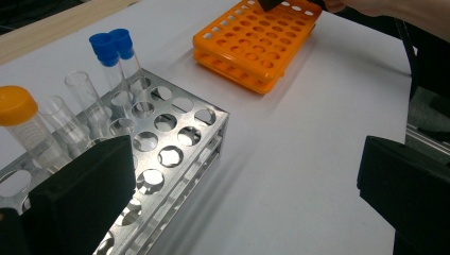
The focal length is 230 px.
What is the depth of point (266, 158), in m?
0.269
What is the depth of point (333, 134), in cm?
30.5
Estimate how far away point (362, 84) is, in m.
0.374
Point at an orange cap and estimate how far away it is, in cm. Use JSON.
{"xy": [17, 103], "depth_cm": 12.0}
